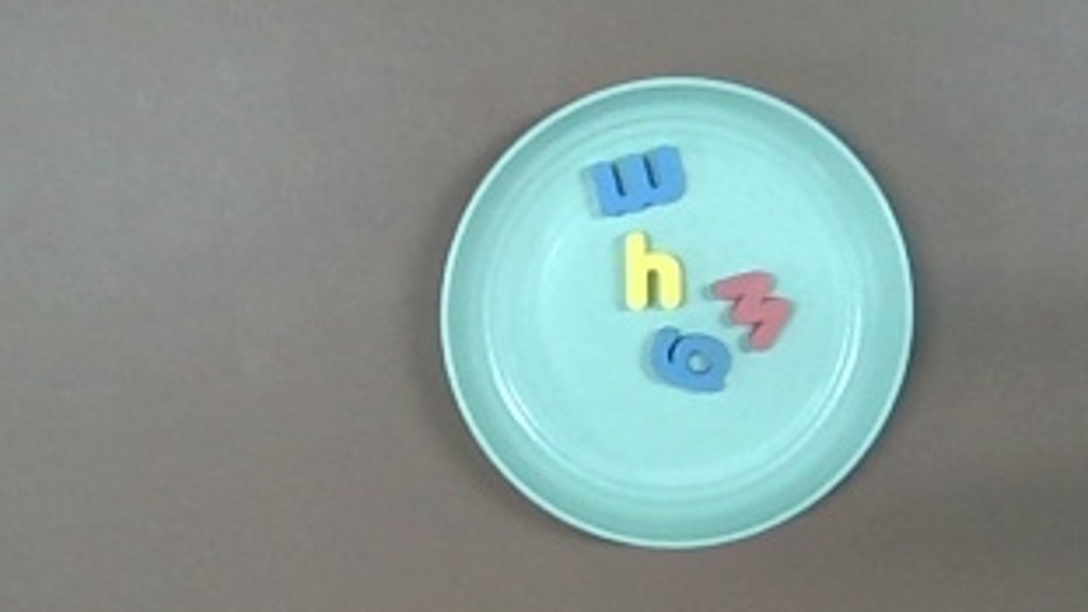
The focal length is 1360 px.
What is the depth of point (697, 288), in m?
0.593
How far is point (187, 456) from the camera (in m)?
0.619
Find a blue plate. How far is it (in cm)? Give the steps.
Location: (676, 306)
Edges: (511, 479), (843, 148)
Span in the image = √((843 − 511)² + (479 − 148)²) = 469 px
Actual span ≈ 19.8 cm
Depth = focal length × actual span ÷ span in the image = 1360 × 19.8 ÷ 469 = 57.4 cm
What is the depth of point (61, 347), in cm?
61.5
